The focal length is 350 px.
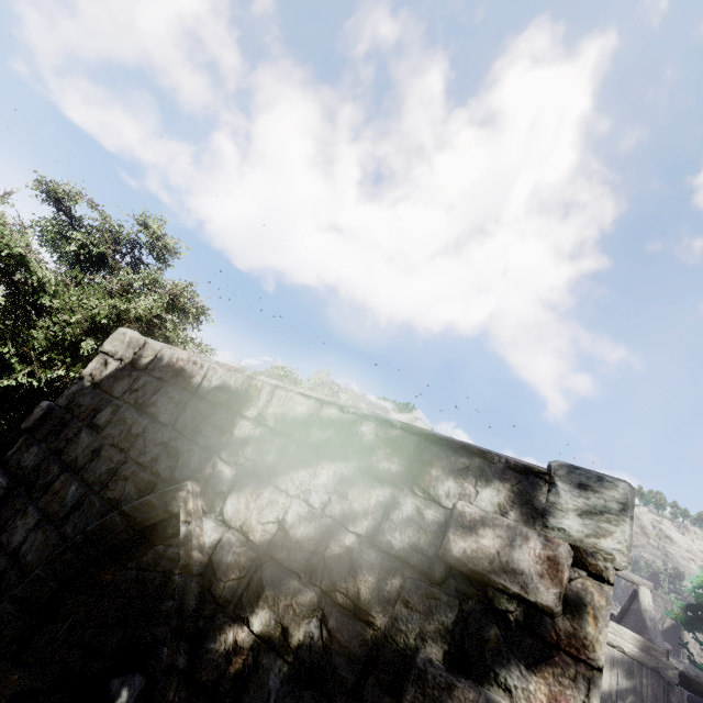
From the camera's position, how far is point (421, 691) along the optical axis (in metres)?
1.86

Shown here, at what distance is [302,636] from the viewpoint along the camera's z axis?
2.23 metres

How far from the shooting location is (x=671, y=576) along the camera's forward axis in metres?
58.8

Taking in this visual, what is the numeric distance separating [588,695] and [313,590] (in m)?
1.55

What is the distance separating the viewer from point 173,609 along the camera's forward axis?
6.46 meters

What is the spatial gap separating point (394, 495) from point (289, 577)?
92 cm

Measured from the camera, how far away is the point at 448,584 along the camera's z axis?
2141 millimetres

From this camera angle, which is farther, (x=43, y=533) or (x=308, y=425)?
(x=43, y=533)

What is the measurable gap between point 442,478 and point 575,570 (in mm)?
873

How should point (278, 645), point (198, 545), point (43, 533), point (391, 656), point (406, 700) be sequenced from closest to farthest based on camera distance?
point (406, 700), point (391, 656), point (278, 645), point (198, 545), point (43, 533)

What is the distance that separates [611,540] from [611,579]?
7.7 inches

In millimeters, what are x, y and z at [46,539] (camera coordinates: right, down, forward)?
(-2893, 1788, 3336)

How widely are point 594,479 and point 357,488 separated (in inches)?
61.4

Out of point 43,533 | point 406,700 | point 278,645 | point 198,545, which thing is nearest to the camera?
point 406,700

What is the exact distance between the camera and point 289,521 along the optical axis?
2.68 metres

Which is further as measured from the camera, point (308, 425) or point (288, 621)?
point (308, 425)

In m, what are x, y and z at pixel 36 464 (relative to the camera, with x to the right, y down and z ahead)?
(-3.58, 1.28, 4.00)

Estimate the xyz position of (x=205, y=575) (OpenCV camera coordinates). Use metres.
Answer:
(-1.10, 1.69, 2.65)

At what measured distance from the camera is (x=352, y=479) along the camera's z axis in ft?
8.90

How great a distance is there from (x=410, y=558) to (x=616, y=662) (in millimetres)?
17275

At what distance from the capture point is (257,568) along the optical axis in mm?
2561

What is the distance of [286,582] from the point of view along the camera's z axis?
244cm

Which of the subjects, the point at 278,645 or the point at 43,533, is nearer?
the point at 278,645
